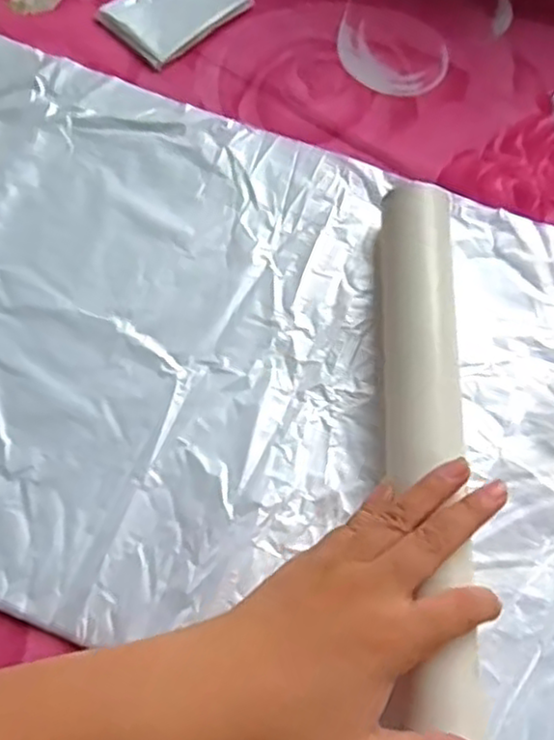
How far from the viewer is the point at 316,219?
16.44 inches

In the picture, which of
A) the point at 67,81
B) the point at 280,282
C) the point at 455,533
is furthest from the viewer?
the point at 67,81

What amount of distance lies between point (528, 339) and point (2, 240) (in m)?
0.307

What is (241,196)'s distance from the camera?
423 millimetres

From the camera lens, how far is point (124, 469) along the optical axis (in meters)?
0.372

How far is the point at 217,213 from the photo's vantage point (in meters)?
0.421

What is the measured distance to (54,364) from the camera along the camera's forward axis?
39.1cm

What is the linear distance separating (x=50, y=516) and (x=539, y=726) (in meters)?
0.258

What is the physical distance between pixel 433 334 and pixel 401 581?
130 mm

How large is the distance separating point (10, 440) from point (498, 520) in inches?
10.12

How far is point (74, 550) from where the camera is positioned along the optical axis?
0.361m

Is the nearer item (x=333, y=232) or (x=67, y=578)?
(x=67, y=578)

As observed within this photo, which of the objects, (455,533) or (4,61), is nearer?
(455,533)

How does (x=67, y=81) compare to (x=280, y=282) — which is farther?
(x=67, y=81)

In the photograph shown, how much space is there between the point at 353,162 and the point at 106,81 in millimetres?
167

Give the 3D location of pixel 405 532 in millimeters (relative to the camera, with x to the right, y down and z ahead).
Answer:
(57, 71, 308)

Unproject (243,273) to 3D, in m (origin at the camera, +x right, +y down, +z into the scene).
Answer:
(-0.019, -0.056, 0.408)

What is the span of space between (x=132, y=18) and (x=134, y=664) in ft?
1.302

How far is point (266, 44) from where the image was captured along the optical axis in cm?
46.3

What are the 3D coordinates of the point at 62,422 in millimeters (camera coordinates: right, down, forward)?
(-114, 28, 381)

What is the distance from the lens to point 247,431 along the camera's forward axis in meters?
0.376

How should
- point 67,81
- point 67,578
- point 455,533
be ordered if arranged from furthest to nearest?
point 67,81 > point 67,578 > point 455,533

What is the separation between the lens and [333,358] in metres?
0.390
